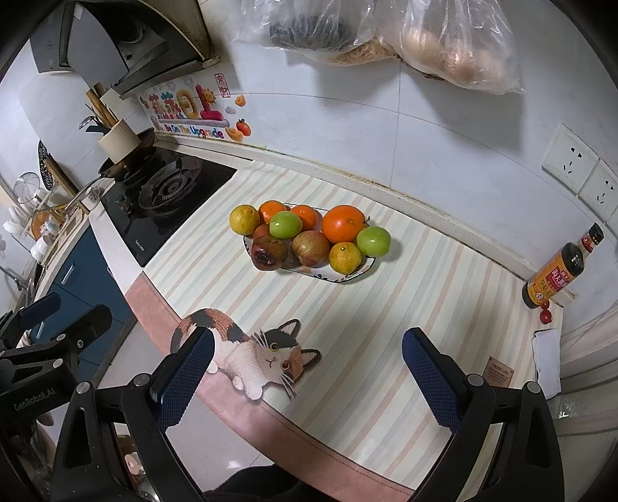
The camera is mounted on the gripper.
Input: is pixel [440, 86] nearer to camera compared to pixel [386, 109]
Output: Yes.
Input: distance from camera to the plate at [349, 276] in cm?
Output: 42.6 cm.
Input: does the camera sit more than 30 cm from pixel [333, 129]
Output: Yes.
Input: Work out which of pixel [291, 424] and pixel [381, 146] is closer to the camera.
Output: Pixel [291, 424].
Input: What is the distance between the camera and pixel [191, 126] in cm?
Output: 75.1 cm.
